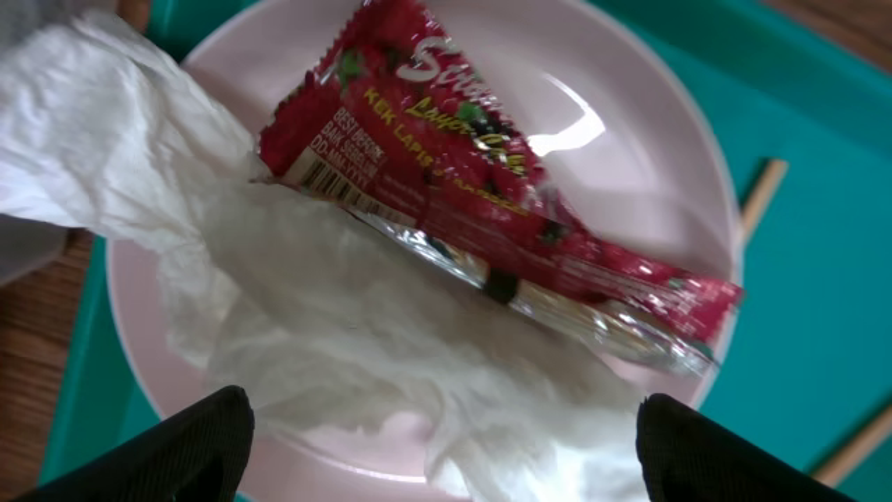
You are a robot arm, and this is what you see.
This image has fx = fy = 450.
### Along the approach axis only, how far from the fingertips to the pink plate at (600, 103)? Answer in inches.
roughly 2.6 inches

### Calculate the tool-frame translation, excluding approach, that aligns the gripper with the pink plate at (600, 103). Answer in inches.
1.8 inches to the right, 2.1 inches up

